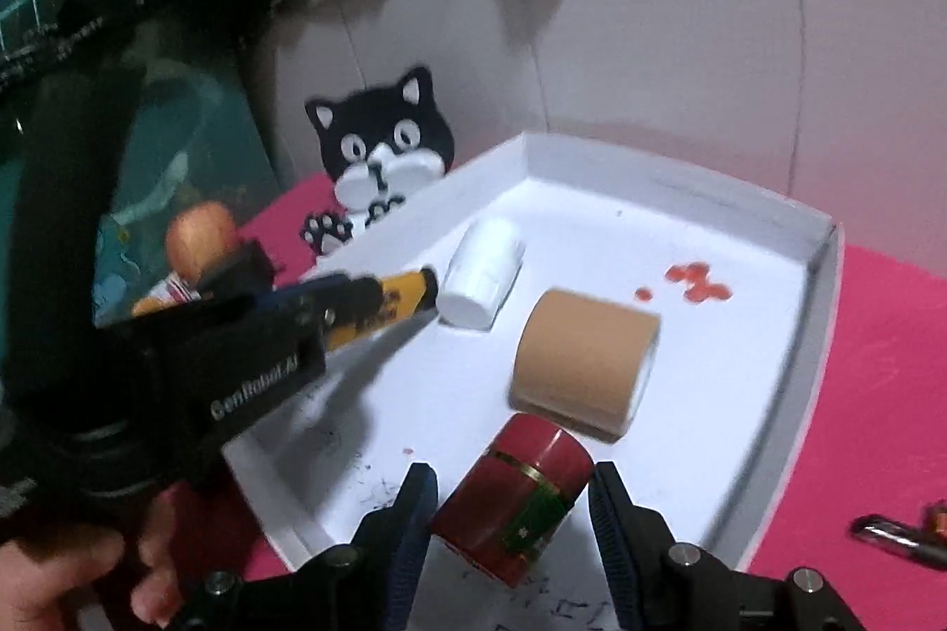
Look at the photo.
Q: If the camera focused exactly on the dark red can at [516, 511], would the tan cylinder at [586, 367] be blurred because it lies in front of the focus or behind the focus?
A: Behind the focus
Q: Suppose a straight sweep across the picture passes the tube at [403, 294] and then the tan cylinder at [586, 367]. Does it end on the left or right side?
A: Right
